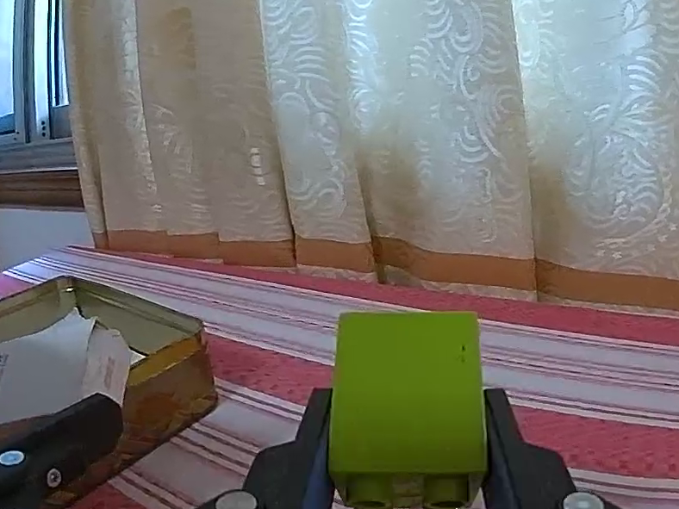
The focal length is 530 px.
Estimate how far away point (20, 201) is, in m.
0.760
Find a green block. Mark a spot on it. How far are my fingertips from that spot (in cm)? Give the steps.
Where the fingertips would meet: at (409, 413), depth ≈ 12.9 cm
Green block: at (407, 406), depth ≈ 10.4 cm
Ahead = object depth - fingertip depth = 10.4 - 12.9 = -2.5 cm
Right of the fingertips ≈ -0.1 cm
Down from the fingertips ≈ -0.9 cm
Distance = sqrt(ahead^2 + right^2 + down^2) = sqrt((-2.5)^2 + (-0.1)^2 + (-0.9)^2) = 2.7 cm
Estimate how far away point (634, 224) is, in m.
0.424
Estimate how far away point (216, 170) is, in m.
0.537
